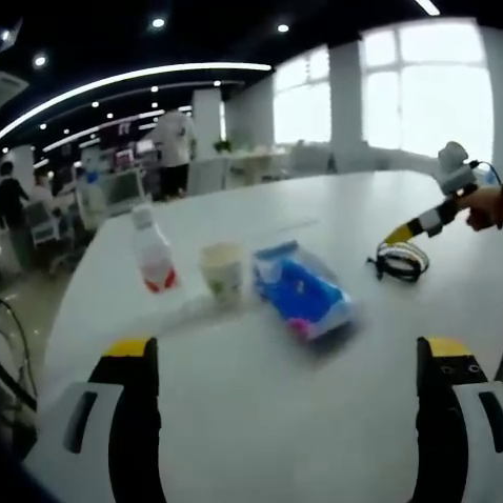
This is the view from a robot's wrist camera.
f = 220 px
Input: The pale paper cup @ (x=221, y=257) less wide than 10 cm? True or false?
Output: True.
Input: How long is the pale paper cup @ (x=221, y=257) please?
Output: Around 9.3 cm long.
